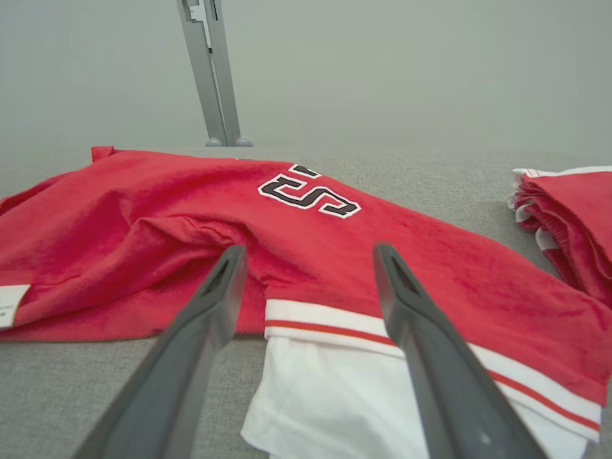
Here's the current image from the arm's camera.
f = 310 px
Is the white sleeve at <350, 395> less than 8 cm away from where the picture was taken? Write 1 for yes and 0 for no.
Answer:
0
Of the two, the surface at <311, 298> and the surface at <549, 252>, which is closest to the camera?
Answer:
the surface at <311, 298>
Which is nearer in depth, the garment at <145, 235> or the surface at <87, 29>?
Answer:
the garment at <145, 235>
